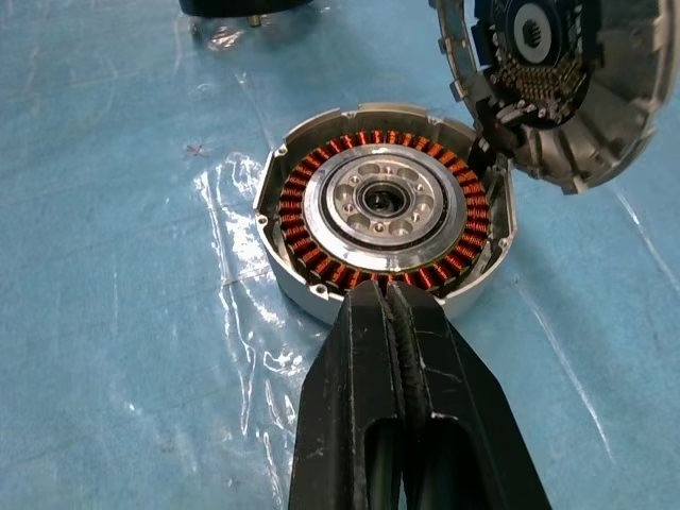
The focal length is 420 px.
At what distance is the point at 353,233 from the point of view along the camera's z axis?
5.87 inches

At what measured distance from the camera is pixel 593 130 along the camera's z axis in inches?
4.42

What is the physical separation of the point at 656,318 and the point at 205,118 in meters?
0.225

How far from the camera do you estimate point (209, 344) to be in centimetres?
15.8

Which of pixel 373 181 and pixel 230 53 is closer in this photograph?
pixel 373 181

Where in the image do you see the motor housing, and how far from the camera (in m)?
(386, 208), 0.159 m

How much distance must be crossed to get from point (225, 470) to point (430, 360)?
0.100 metres

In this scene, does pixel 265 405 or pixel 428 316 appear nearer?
pixel 428 316

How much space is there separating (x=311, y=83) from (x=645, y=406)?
21.5cm

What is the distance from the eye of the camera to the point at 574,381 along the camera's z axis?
0.486 ft

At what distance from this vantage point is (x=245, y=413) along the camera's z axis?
145mm

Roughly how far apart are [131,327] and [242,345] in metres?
0.045

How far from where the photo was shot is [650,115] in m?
0.093

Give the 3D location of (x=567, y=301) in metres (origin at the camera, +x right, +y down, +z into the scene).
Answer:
(0.091, 0.018, 0.164)

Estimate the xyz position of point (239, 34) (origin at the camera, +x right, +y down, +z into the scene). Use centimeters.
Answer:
(-6.0, -14.1, 26.7)

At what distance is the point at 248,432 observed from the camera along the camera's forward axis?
14.2 cm

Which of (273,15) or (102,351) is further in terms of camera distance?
(273,15)

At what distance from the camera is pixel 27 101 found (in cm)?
23.7
